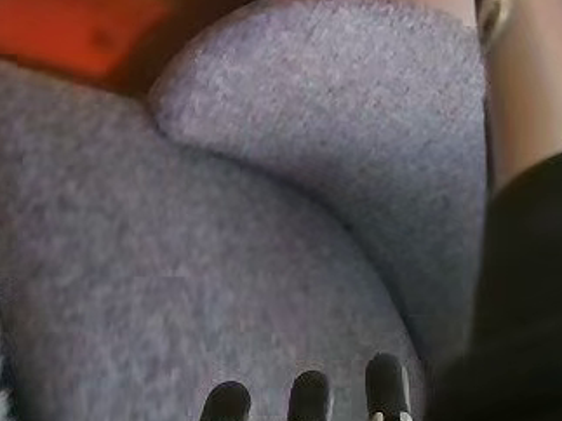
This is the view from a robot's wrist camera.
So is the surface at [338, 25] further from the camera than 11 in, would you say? Yes
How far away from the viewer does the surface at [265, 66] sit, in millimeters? 586 mm
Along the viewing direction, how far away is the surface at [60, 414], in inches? 14.4 in
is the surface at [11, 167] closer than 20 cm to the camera No
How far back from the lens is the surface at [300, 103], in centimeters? 63.5 cm
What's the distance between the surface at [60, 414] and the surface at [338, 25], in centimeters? 44.8 cm
